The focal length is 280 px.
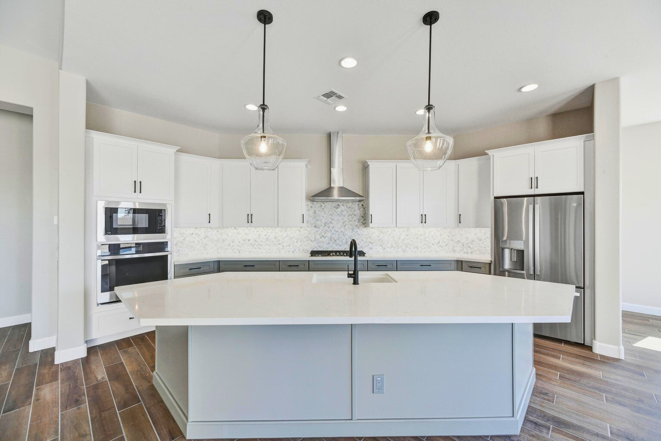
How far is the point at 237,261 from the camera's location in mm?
4047

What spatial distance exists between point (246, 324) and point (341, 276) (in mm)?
1254

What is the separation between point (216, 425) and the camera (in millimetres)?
1728

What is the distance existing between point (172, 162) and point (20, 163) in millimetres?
1900

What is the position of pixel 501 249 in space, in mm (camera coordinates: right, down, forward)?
(2253, 383, 3648)

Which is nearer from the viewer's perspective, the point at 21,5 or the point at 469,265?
the point at 21,5

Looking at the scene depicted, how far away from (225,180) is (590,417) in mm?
4659

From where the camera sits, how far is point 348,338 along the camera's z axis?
174 cm

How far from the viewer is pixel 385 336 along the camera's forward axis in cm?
174

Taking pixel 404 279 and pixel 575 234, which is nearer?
pixel 404 279

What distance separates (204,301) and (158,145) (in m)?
2.63

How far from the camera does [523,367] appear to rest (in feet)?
6.54

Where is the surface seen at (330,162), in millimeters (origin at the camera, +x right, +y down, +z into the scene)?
(-4, -970, 4641)

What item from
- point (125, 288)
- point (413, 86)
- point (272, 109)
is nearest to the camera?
point (125, 288)

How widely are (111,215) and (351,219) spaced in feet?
10.5

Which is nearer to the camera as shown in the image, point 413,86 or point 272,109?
point 413,86

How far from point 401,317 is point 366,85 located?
244cm

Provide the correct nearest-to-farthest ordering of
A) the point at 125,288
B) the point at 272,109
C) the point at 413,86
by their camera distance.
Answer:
the point at 125,288, the point at 413,86, the point at 272,109

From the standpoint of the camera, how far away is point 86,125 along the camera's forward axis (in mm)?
3373

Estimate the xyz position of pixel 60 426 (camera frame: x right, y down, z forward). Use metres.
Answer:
(-1.80, 1.38, 1.85)

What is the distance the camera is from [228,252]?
4.57m

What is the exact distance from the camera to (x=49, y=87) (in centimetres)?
303

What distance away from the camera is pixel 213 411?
1735mm
